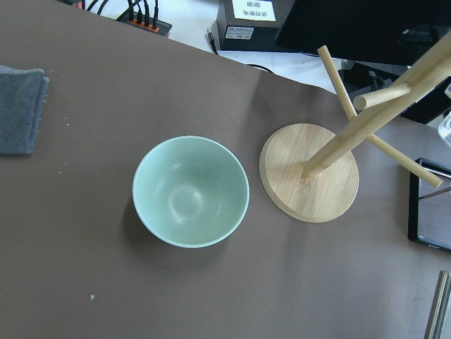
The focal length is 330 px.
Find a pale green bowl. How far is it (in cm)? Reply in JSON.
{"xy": [192, 185], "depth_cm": 42.2}
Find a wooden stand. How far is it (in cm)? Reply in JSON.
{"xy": [309, 172], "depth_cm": 45.1}
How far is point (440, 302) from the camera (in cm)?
38.9
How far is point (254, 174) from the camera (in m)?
0.460
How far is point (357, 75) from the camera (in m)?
0.651
